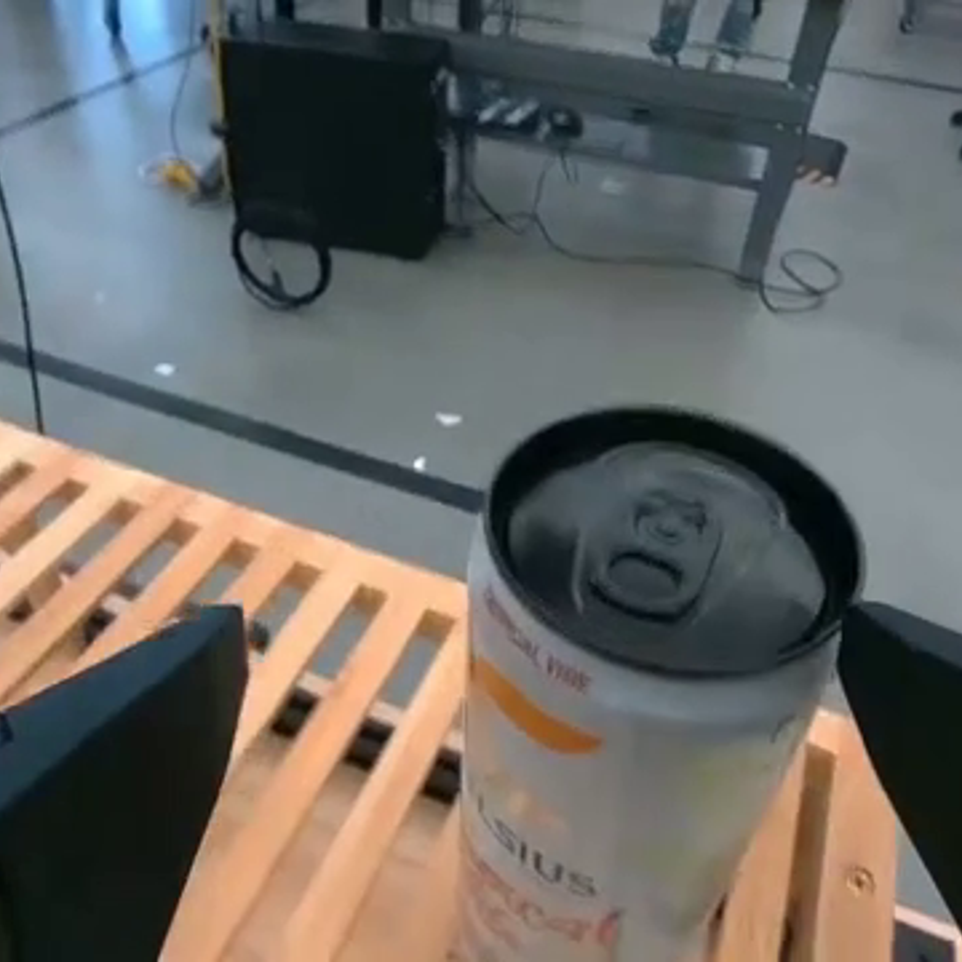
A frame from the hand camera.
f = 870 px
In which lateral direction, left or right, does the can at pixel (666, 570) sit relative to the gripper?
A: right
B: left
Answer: A
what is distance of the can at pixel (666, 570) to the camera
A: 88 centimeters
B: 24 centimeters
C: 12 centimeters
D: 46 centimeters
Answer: C
